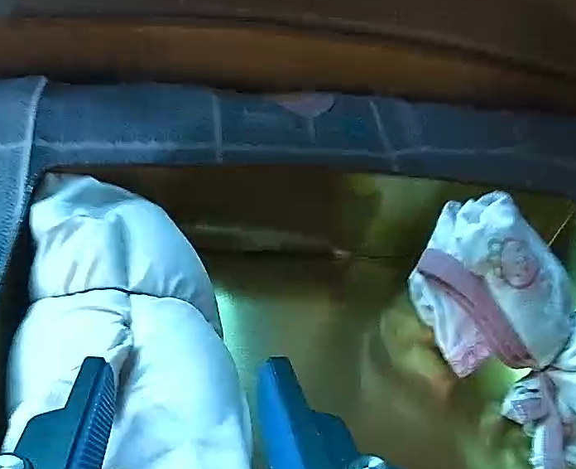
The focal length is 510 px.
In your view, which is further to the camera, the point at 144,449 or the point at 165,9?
the point at 165,9

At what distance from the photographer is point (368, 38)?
13.46 inches

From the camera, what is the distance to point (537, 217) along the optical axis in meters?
0.25

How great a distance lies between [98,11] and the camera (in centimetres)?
29.7

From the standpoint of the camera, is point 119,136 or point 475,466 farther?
point 119,136

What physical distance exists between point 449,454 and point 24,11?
355mm

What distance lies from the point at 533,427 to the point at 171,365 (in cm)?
16.2

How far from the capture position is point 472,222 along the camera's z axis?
0.671ft

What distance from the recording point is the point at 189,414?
0.428 feet

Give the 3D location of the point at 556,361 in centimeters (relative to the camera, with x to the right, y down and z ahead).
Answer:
(11.6, 5.2, 19.0)

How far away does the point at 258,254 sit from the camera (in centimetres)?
25.3

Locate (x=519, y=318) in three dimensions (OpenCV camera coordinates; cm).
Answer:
(9.8, 3.4, 19.6)

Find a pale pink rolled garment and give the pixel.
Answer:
(172, 444)

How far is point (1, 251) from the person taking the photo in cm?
21.6

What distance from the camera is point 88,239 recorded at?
163 mm

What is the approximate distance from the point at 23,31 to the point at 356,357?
291 mm

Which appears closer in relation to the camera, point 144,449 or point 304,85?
point 144,449

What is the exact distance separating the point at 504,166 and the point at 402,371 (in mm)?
191
